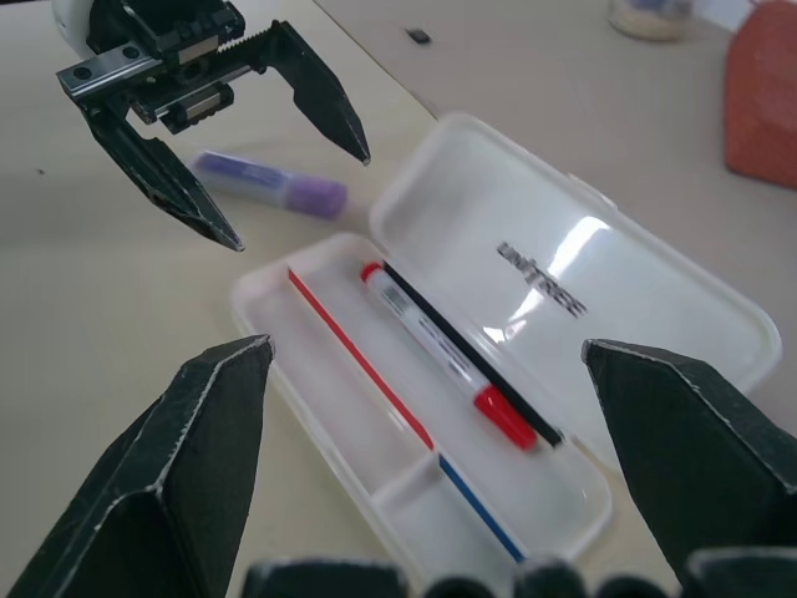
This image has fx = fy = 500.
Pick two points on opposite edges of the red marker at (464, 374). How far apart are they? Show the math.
Physical span ≈ 12.9 cm
Opposite edges: (363, 267), (532, 446)
Span in the image = sqrt((532 - 363)^2 + (446 - 267)^2) = 246 px
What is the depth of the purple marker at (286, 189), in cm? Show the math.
Physical span ≈ 10.5 cm
Opposite edges: (193, 167), (344, 203)
Span in the image = sqrt((344 - 193)^2 + (203 - 167)^2) = 155 px
Depth = focal length * physical span / span in the image = 500 * 10.5 / 155 = 33.9 cm
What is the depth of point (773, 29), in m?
0.44
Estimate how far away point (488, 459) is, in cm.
21.8
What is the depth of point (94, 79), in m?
0.18
